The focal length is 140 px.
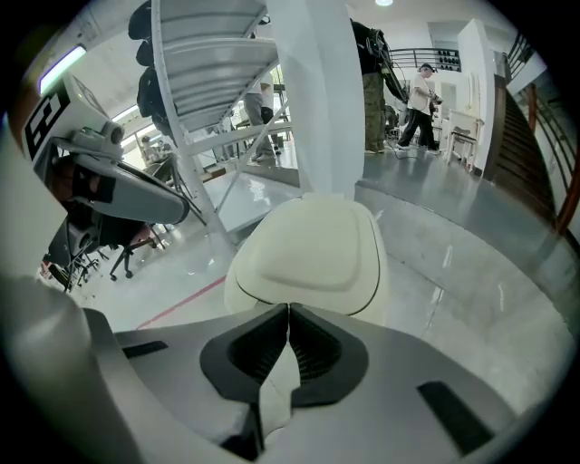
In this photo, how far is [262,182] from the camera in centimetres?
122.0

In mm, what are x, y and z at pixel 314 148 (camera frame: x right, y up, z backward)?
(94, 343, -491)

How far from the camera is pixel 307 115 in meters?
0.419

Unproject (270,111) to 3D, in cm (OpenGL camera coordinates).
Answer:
(-29.9, 183.0, -164.0)

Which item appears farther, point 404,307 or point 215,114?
point 215,114

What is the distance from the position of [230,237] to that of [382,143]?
1869mm

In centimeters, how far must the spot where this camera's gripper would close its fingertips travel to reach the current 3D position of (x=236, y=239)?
68.3

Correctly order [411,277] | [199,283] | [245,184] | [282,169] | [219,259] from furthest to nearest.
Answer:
[245,184]
[282,169]
[219,259]
[199,283]
[411,277]

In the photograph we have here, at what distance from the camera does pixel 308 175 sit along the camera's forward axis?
609 millimetres

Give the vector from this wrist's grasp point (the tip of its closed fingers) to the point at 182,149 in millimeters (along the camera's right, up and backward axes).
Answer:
(-399, 369, -280)

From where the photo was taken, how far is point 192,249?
3.108ft

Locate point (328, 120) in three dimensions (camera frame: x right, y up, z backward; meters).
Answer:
(0.127, 0.376, -0.371)

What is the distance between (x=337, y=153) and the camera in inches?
18.14

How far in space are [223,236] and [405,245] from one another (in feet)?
2.866

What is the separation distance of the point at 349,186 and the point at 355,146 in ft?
0.598

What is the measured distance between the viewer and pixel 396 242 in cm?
55.3

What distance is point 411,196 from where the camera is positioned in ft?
1.515

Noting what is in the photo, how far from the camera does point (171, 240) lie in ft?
3.636

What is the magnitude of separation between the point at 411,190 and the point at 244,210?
925mm

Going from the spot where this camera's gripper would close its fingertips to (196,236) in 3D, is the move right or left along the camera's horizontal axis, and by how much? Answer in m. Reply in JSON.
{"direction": "left", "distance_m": 0.832}

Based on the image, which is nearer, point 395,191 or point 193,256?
point 395,191

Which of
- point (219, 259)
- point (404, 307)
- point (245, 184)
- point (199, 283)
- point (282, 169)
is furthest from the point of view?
point (245, 184)

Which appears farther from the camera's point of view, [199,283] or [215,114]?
[215,114]

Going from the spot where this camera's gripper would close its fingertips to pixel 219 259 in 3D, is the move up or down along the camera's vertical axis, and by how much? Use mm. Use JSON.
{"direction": "down", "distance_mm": 117}

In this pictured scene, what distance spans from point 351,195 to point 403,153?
150.7cm

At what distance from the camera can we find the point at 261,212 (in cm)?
78.5

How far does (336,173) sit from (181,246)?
129.0cm
